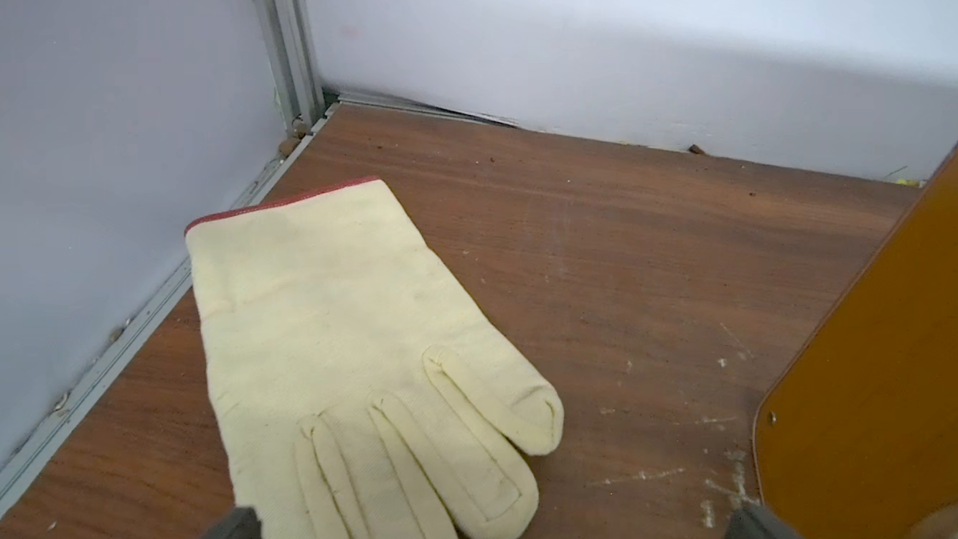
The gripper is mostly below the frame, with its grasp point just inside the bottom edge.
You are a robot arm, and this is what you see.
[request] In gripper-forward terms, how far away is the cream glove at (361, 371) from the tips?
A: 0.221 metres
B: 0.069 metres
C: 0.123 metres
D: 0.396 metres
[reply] C
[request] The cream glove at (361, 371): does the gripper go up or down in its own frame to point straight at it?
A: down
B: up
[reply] A
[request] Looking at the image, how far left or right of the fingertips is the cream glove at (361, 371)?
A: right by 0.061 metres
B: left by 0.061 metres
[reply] B
